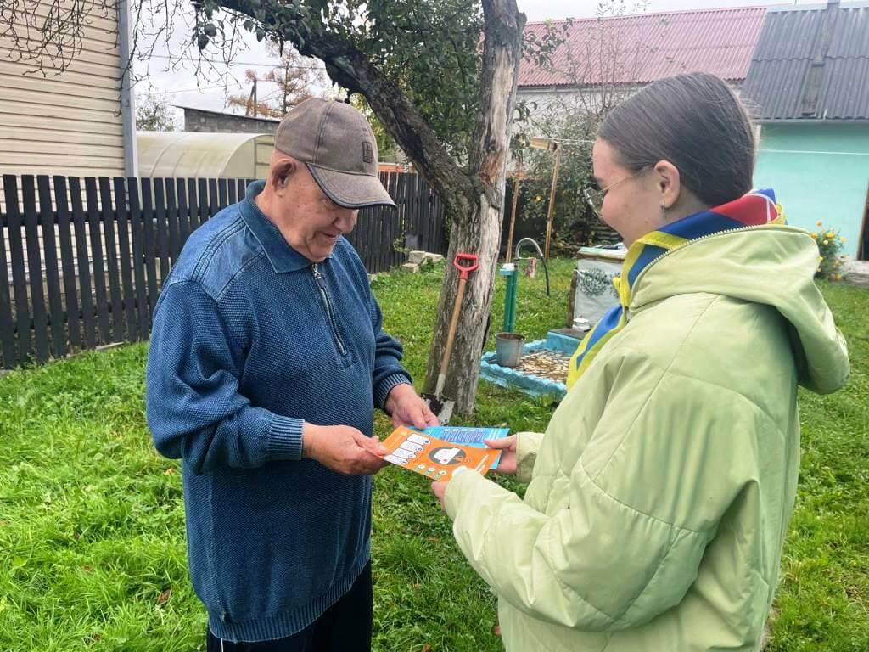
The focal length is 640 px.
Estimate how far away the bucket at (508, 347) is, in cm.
634.4
